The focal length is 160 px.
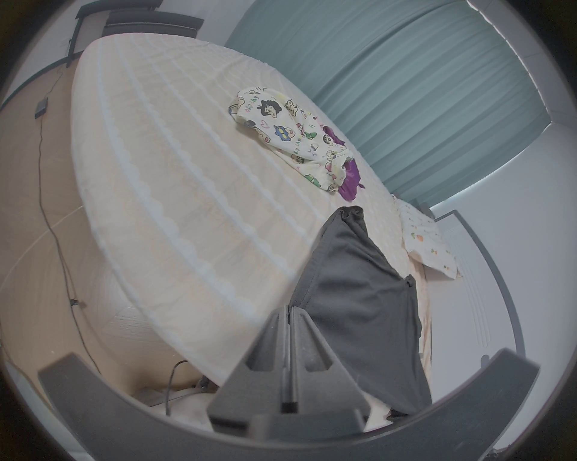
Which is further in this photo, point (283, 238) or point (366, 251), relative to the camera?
point (366, 251)

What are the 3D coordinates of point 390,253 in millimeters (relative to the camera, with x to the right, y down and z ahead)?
(378, 85, 509)

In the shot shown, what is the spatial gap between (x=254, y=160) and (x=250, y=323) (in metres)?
0.26

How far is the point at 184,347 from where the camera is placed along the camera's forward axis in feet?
0.37

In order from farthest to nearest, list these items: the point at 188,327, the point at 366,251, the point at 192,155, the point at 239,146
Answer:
the point at 366,251 → the point at 239,146 → the point at 192,155 → the point at 188,327

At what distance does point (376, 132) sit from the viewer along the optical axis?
3.961 ft

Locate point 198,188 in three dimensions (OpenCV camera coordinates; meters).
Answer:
(-0.114, -0.055, 0.181)

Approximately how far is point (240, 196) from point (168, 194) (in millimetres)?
96

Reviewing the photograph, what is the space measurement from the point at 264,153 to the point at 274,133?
55 mm

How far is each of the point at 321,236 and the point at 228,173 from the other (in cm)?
19.1

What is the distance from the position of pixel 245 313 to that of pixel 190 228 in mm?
111

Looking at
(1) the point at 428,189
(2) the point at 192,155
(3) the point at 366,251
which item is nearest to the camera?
(2) the point at 192,155

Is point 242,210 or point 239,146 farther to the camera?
point 239,146

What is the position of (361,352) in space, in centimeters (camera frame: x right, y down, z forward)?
(12.6, 20.7, 20.7)

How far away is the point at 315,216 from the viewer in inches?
12.16

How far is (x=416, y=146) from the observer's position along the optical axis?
1082mm

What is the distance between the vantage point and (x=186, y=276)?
0.14 metres

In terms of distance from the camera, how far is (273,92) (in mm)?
315

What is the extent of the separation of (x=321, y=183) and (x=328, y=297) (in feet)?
0.86

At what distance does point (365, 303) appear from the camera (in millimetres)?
269

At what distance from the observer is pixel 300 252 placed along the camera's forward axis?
242mm

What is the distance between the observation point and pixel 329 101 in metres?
1.23

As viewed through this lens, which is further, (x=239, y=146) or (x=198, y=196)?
(x=239, y=146)
